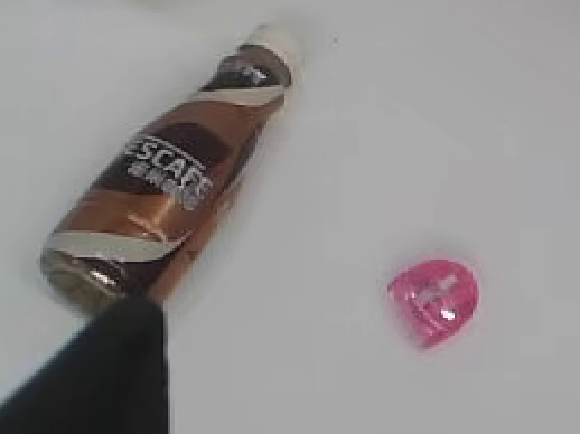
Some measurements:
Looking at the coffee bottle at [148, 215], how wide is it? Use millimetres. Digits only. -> 53
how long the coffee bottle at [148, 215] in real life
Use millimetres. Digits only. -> 166
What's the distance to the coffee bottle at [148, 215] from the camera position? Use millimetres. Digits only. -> 477
